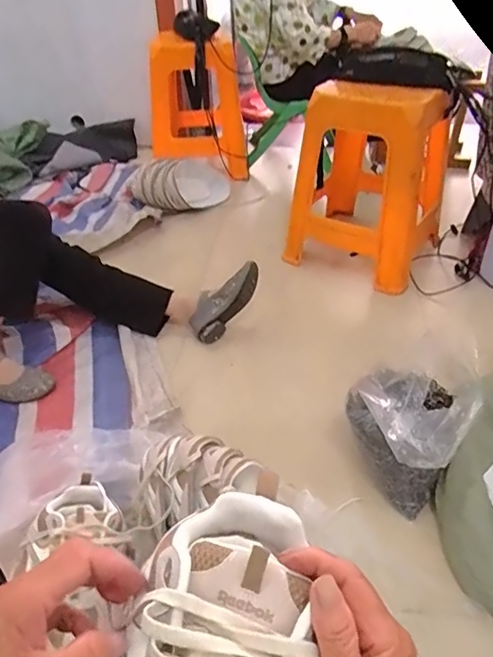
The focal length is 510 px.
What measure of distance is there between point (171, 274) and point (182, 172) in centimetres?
44.8

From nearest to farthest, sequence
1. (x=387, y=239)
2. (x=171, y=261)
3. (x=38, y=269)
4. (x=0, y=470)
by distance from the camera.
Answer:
(x=0, y=470) < (x=38, y=269) < (x=387, y=239) < (x=171, y=261)

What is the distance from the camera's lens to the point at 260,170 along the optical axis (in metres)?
2.33

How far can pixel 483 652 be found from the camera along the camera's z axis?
70.5 centimetres

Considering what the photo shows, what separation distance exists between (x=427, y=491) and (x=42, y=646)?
29.18 inches

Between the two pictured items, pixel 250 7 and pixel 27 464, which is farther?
pixel 250 7

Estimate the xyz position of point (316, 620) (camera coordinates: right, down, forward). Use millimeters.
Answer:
(38, 158, 275)

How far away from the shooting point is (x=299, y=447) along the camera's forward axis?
101.6 cm

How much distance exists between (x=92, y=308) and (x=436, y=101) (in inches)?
38.78

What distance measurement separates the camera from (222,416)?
108.8 centimetres

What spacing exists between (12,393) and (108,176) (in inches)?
50.02

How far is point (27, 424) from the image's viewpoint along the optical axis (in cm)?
108.4

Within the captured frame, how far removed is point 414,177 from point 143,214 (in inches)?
34.40

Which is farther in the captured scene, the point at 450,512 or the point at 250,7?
the point at 250,7

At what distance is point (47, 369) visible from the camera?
1214 mm

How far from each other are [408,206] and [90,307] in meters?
0.86

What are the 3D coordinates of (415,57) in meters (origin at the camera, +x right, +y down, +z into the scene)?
(0.426, -0.683, 1.283)

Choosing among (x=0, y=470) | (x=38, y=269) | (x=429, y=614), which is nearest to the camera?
(x=429, y=614)

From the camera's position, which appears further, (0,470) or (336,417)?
(336,417)

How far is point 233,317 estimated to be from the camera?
131.4 cm

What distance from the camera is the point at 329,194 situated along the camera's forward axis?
69.00 inches

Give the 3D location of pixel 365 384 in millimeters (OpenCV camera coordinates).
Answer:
(208, 98, 888)

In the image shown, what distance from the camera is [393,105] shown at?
3.918 ft
